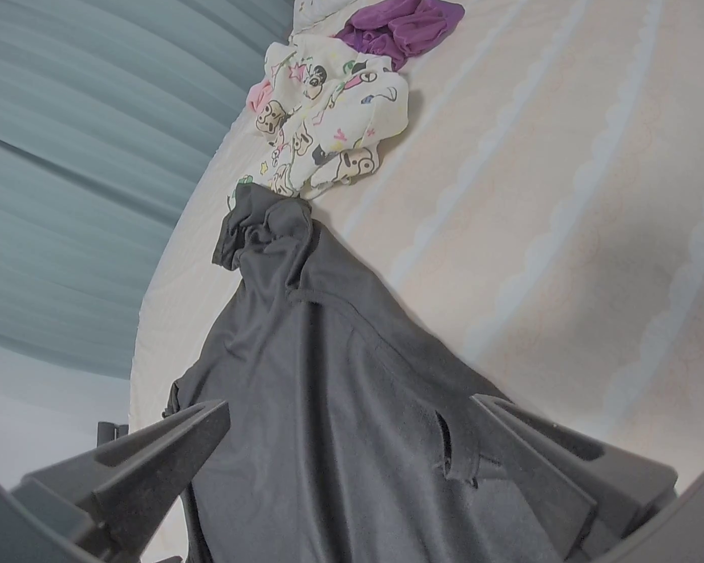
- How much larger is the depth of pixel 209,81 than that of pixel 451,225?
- Pixel 209,81 is 85.2 cm farther back.
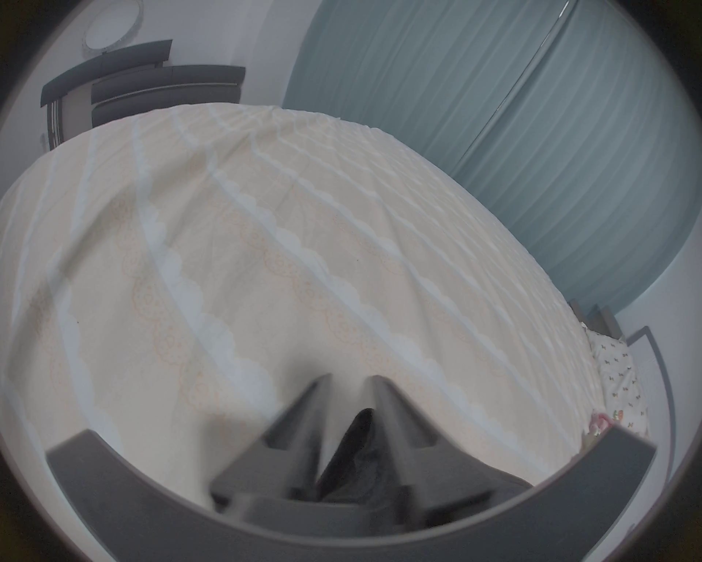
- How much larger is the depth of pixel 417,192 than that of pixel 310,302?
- Pixel 417,192 is 22.7 cm farther back.
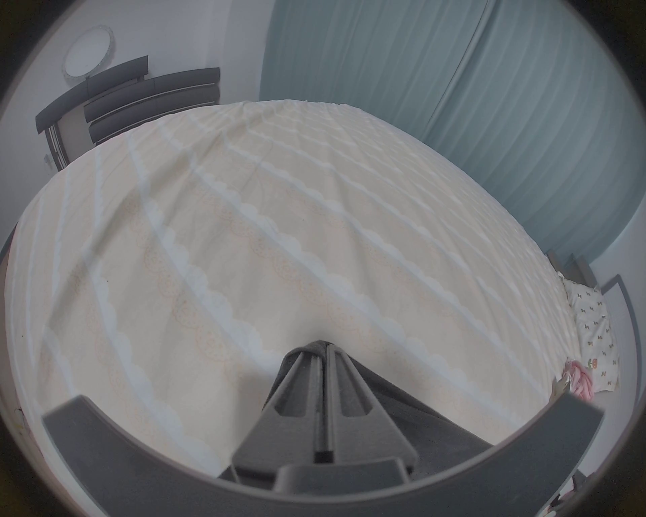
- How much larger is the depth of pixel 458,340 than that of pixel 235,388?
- Pixel 458,340 is 5.4 cm farther back.
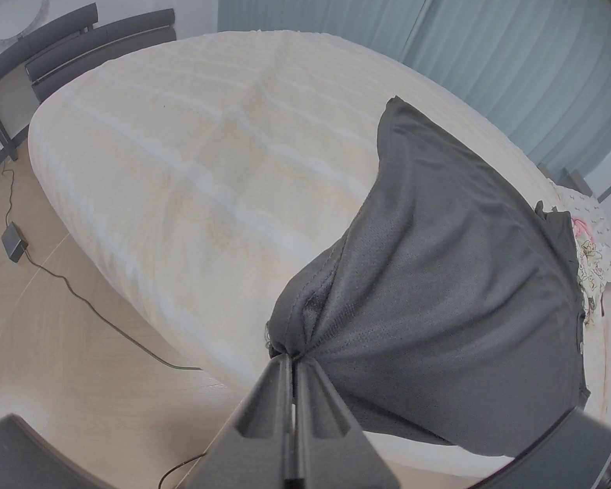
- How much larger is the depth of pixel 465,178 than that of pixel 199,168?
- Pixel 465,178 is 8.7 cm farther back.
